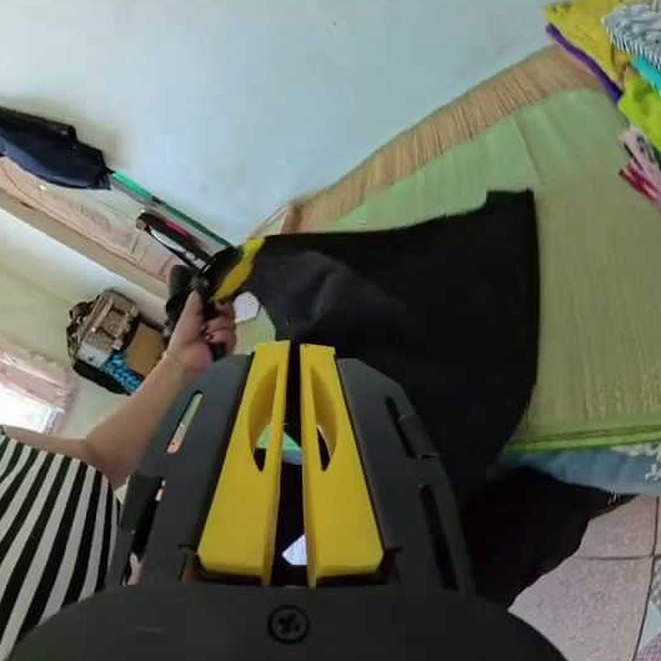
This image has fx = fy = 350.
Pixel (215,113) and pixel (79,390): which of them is farther from the lens? pixel (79,390)
Can you tell how far pixel (361,129) is from the camera (meters)? 1.44
How much distance separates the camera from pixel (362,133) (meters)? 1.46
Pixel (116,213) vs pixel (345,46): is the first one nearer the camera? No
Quick one: depth of pixel (113,259) (meters)? 2.80
I'm wondering how far pixel (79,390) is from pixel (116,213). In meters, please. 2.42
